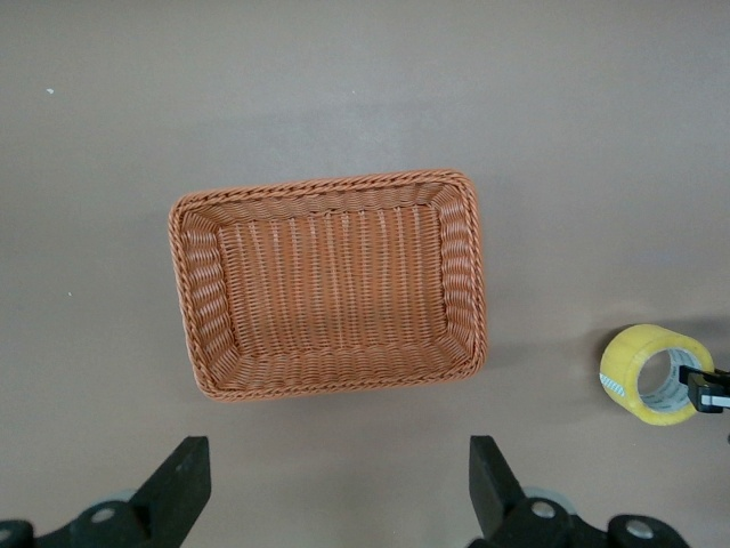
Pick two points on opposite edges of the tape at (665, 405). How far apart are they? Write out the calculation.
Physical size ≈ 11.0 cm
Edge pixels: (635, 415), (671, 331)
Apparent size = √((671 − 635)² + (415 − 331)²) = 91 px
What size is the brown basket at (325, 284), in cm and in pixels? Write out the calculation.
Physical size ≈ 33.6 cm
Edge pixels: (180, 299), (481, 271)
Apparent size = √((481 − 180)² + (299 − 271)²) = 302 px
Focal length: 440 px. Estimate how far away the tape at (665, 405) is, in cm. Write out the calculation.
Distance from the camera = focal length × physical size / apparent size = 440 × 11.0 / 91 = 53.2 cm
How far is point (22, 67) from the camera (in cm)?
50.7
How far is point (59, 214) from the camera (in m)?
0.535
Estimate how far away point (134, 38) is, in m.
0.504
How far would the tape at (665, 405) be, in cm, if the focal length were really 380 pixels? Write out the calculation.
Distance from the camera = focal length × physical size / apparent size = 380 × 11.0 / 91 = 45.9 cm
